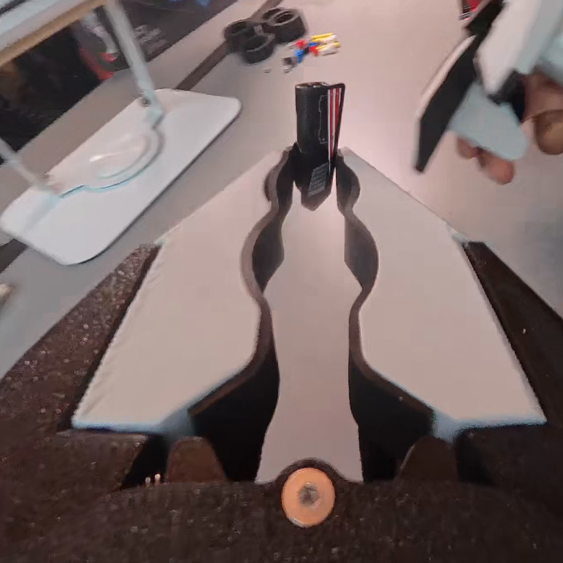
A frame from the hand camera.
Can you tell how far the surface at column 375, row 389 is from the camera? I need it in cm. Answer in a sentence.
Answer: The distance from the camera to the surface at column 375, row 389 is 7.4 cm.
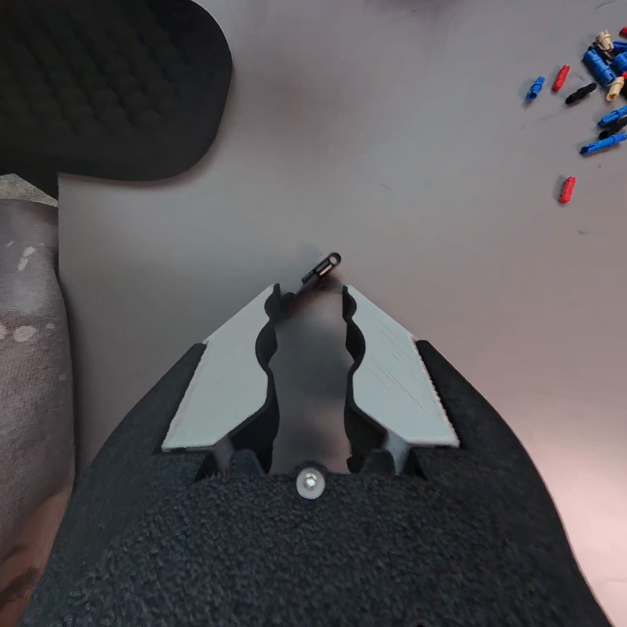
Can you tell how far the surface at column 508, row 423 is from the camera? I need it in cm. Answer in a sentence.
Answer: The distance from the camera to the surface at column 508, row 423 is 14.2 cm.
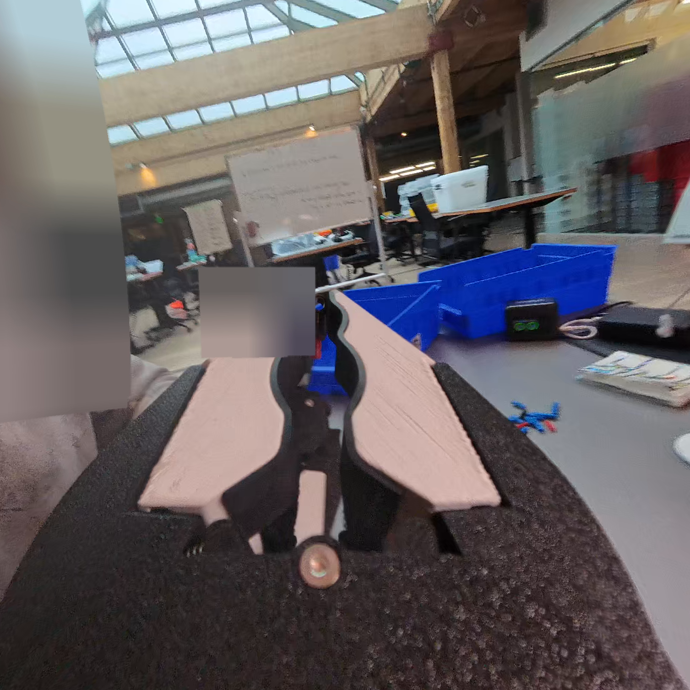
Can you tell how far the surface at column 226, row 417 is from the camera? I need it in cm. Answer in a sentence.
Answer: The distance from the camera to the surface at column 226, row 417 is 7.9 cm.
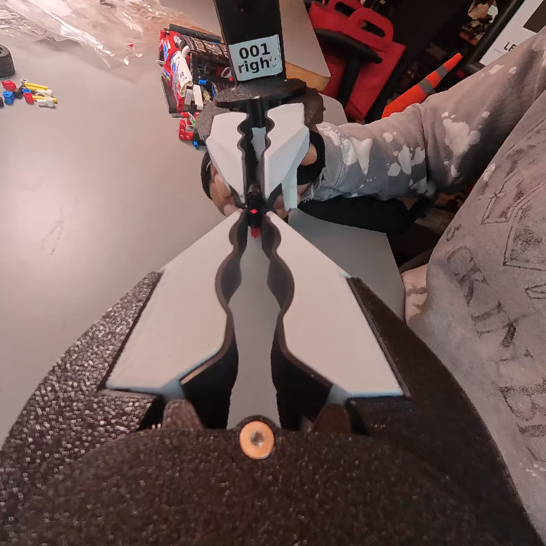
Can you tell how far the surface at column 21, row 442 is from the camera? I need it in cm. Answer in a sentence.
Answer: The distance from the camera to the surface at column 21, row 442 is 5.5 cm.
